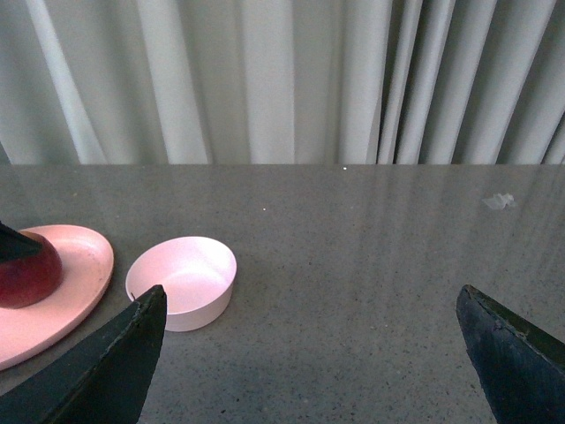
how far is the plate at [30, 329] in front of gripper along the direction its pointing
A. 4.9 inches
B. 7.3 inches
B

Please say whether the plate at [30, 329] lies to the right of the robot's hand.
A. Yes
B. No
B

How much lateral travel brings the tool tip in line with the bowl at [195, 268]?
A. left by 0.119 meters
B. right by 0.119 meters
A

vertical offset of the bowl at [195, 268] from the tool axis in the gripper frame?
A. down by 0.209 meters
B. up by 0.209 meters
A

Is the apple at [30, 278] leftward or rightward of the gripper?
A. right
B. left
B

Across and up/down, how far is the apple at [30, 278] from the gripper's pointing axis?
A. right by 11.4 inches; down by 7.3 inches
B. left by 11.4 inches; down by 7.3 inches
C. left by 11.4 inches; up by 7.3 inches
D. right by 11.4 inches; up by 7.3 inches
B

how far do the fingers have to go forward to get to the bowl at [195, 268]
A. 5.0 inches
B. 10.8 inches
B

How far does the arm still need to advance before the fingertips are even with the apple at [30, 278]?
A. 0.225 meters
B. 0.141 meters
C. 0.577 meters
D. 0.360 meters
A

